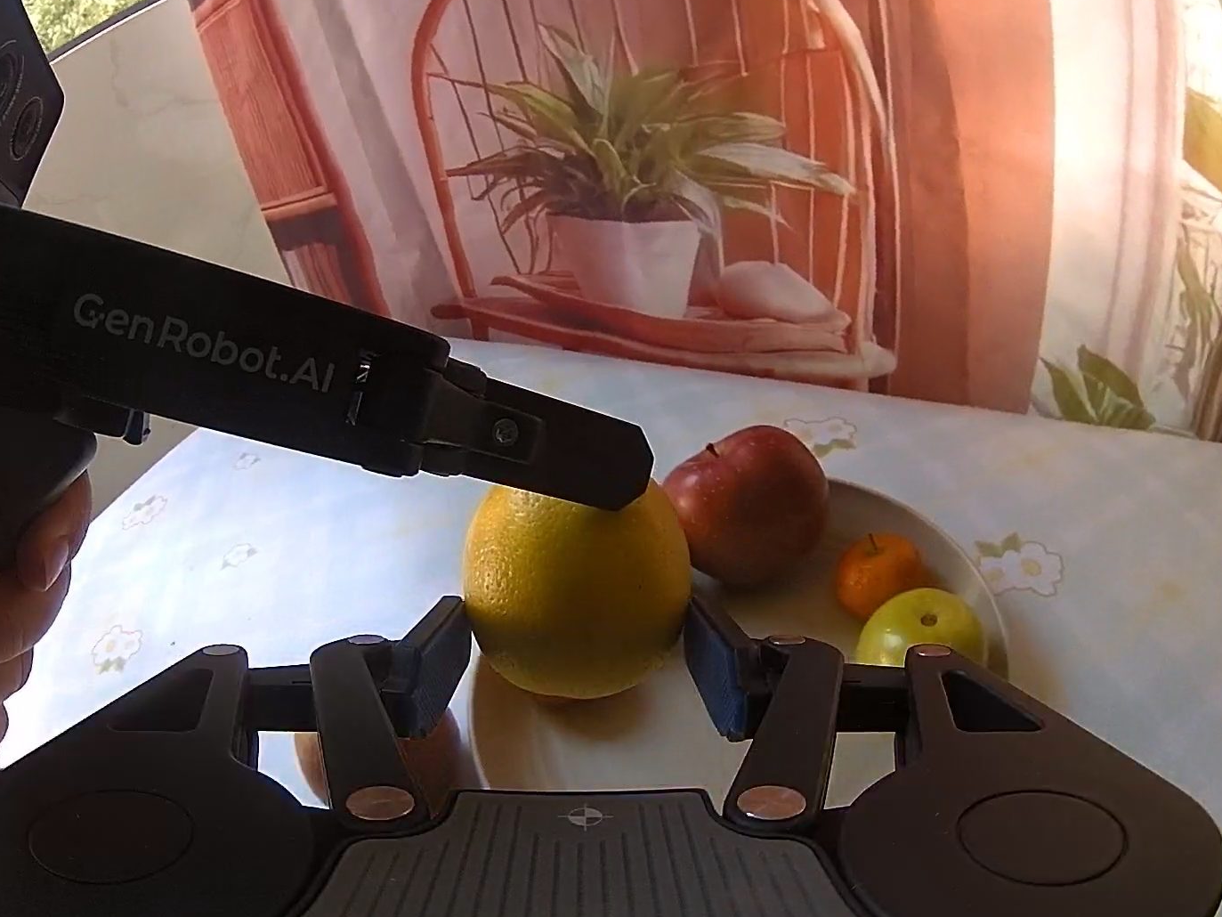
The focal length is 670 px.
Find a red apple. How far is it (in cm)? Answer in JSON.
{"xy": [751, 503], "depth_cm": 23.8}
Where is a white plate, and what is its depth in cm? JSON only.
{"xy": [947, 552], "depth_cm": 22.8}
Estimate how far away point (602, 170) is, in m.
0.48
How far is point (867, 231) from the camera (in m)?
0.40
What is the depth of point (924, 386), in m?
0.46
